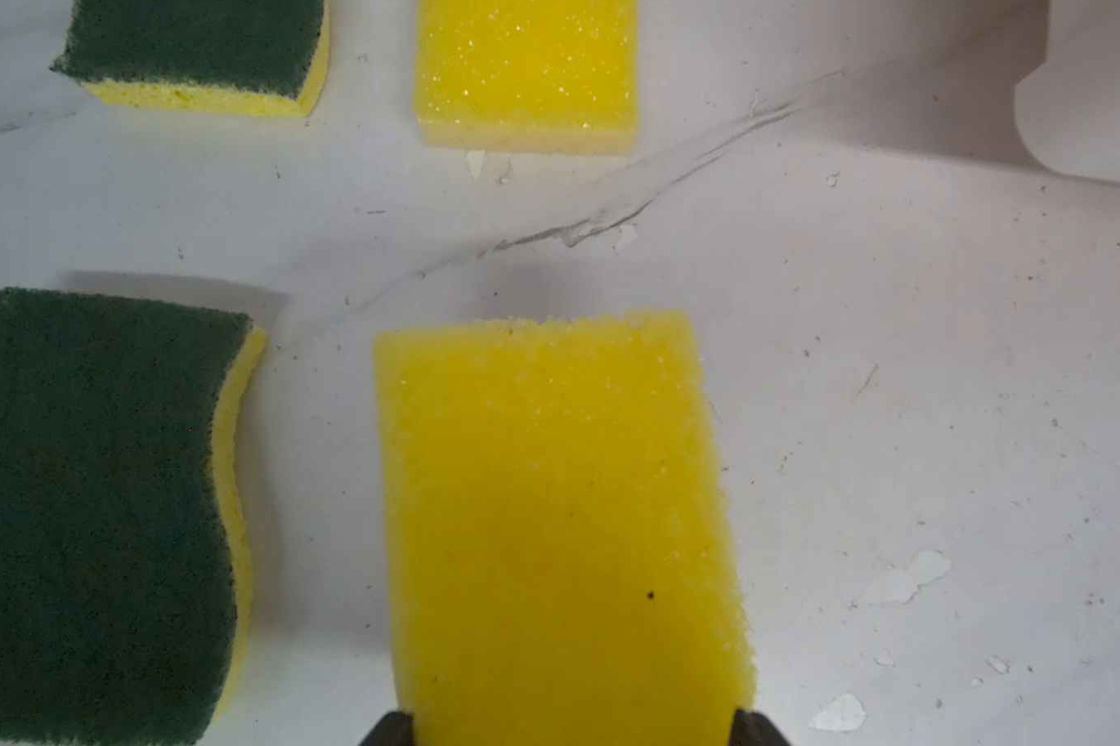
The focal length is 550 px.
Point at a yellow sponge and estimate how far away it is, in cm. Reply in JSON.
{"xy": [523, 15], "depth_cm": 17.0}
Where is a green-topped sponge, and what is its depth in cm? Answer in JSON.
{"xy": [202, 28], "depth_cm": 16.1}
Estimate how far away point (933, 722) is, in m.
0.183
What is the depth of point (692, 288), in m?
0.188
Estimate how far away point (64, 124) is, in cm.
17.6
